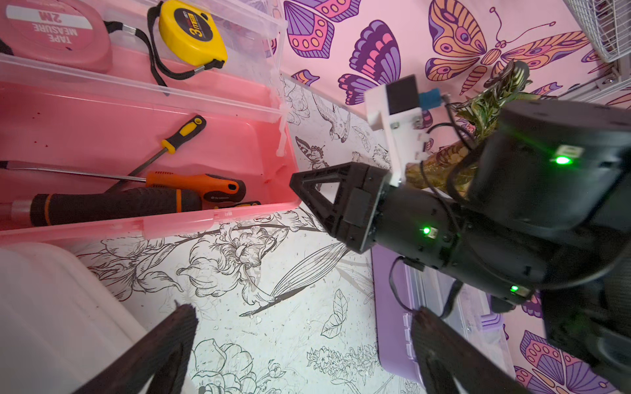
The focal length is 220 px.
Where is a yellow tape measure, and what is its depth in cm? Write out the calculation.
Position in the image: (187, 26)
Endpoints: (166, 44), (214, 22)
Size in pixels = √((214 − 166)² + (44 − 22)²) = 53 px
Actual size ≈ 5.4 cm
Depth = focal length × actual size ÷ size in pixels = 220 × 5.4 ÷ 53 = 22.4 cm
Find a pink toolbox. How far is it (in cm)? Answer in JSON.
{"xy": [86, 120], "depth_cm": 22.2}
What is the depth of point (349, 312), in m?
0.34
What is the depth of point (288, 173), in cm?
28.1
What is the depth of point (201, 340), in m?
0.22
